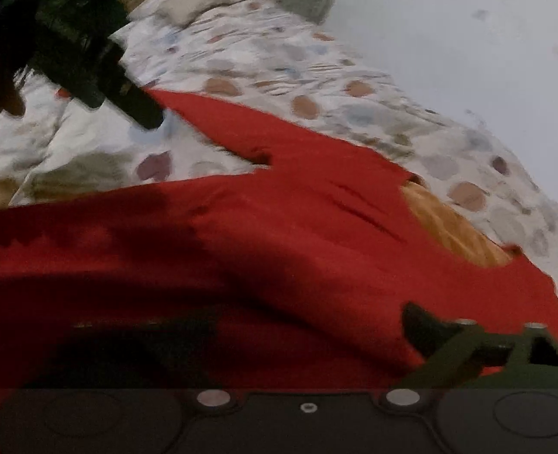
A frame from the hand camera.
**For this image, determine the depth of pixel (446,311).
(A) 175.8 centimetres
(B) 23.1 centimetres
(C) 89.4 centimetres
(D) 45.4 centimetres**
B

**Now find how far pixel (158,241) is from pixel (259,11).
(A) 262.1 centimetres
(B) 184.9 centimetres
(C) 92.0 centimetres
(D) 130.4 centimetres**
C

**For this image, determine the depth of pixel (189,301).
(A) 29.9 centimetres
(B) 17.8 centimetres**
B

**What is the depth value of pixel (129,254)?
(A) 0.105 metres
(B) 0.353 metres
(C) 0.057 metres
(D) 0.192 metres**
D

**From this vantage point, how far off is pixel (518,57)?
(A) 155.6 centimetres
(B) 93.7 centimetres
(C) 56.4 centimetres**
B

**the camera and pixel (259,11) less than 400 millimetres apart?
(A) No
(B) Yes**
A

